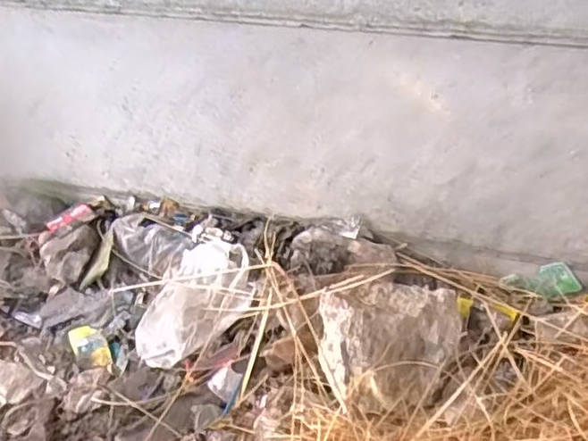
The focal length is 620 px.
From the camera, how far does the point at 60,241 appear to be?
1.206 metres

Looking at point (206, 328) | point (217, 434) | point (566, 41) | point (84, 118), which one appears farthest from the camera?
point (84, 118)

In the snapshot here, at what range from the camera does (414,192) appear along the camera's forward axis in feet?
3.458

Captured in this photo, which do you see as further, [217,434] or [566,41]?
[217,434]

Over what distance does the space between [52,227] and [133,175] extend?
198 millimetres

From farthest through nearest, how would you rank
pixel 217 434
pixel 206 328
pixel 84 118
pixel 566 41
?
1. pixel 84 118
2. pixel 206 328
3. pixel 217 434
4. pixel 566 41

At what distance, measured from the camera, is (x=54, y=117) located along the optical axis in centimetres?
118.8

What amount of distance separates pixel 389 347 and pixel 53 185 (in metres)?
0.778

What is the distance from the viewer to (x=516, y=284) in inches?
42.93

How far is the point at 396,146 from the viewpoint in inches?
39.73

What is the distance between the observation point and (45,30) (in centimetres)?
106.5

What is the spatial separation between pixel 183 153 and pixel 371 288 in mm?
433

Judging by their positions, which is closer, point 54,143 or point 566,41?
point 566,41

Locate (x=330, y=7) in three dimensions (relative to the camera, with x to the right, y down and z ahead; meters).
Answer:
(0.051, -0.303, 0.888)

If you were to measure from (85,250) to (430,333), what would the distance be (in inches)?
26.22

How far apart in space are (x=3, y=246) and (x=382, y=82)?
2.653 feet

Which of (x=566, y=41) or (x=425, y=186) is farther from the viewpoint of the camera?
(x=425, y=186)

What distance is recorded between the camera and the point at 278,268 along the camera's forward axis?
104.9cm

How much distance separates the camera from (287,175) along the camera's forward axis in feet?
3.650

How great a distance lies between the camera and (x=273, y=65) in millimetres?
977

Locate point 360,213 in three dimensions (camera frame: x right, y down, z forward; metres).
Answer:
(0.118, -0.012, 1.108)

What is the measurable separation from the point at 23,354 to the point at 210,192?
1.417ft

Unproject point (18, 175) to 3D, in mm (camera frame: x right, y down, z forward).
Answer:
(-576, -94, 1302)
